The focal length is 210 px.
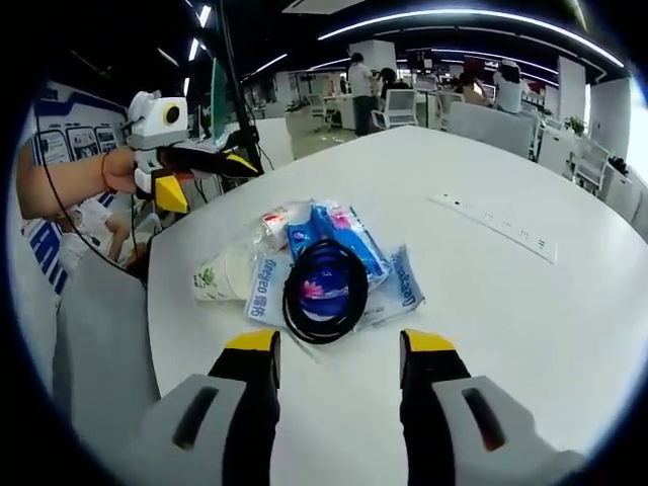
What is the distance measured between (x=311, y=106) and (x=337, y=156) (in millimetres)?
4526

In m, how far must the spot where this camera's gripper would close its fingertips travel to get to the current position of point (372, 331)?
0.103

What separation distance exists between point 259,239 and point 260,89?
5724mm

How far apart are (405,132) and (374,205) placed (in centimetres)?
63.3

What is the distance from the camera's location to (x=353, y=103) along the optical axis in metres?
3.162

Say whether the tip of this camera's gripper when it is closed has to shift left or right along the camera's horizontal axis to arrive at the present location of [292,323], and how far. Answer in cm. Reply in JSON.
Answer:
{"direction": "left", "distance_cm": 5.9}

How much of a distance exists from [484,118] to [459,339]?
1.004 metres

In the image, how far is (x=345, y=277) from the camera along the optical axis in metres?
0.228

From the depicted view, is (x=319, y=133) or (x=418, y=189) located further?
(x=319, y=133)

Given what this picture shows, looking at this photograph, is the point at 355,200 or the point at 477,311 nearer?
the point at 477,311

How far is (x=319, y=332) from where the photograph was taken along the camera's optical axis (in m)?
0.203

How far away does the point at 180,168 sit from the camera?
0.701 feet

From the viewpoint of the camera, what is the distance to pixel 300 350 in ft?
0.680

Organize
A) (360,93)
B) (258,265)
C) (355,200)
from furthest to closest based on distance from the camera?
(360,93) → (355,200) → (258,265)

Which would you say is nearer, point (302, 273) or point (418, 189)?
point (302, 273)

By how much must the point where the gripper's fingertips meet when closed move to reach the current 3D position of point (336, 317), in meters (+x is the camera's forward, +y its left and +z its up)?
(0.076, 0.009, -0.025)

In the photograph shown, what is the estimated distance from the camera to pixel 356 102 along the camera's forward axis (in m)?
3.088

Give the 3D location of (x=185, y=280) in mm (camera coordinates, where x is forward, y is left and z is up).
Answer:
(311, 267, -78)

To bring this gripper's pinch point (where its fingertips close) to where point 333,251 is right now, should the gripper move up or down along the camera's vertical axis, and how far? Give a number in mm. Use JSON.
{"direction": "up", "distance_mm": 40}

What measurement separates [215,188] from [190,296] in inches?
64.76

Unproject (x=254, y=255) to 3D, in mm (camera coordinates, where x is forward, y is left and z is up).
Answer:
(295, 115, -27)

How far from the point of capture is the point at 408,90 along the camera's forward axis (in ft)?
7.013

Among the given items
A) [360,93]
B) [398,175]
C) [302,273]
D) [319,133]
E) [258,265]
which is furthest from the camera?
[319,133]

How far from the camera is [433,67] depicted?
2.190m

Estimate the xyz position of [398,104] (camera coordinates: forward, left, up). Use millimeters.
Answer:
(2339, -846, 1750)

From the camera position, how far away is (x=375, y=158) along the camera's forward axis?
59.5 centimetres

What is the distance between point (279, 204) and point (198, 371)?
36.5 centimetres
